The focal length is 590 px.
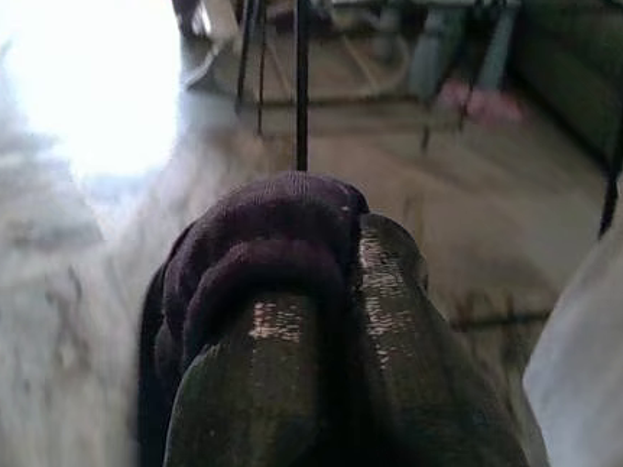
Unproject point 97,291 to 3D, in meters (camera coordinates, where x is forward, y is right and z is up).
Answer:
(1.050, -0.384, -0.105)

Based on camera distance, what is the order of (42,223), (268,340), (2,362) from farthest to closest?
1. (42,223)
2. (2,362)
3. (268,340)

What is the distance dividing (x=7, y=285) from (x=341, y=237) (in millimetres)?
1111

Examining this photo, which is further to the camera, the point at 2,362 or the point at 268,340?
the point at 2,362

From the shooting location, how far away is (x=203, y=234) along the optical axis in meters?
0.079

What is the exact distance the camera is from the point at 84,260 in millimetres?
1102

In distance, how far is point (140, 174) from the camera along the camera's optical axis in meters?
1.308

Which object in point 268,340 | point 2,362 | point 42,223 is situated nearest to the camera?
point 268,340

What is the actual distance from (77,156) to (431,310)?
138.2cm

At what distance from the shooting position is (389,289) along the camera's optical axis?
0.070m

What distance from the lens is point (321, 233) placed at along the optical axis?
7.4 centimetres

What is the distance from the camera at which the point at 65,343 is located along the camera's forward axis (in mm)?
966

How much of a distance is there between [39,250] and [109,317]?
22.3cm

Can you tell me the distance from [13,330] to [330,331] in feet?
3.415

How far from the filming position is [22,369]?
92.1 cm

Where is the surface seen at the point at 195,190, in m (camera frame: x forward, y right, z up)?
(1.292, -0.254, 0.095)

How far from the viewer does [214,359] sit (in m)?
0.063

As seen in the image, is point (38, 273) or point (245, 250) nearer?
point (245, 250)

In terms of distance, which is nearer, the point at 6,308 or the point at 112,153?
the point at 6,308

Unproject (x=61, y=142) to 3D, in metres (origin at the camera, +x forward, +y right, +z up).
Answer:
(1.359, -0.587, 0.213)

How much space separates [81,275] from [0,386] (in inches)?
9.66

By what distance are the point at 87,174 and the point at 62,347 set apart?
466 mm

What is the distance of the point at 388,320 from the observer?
0.217 feet
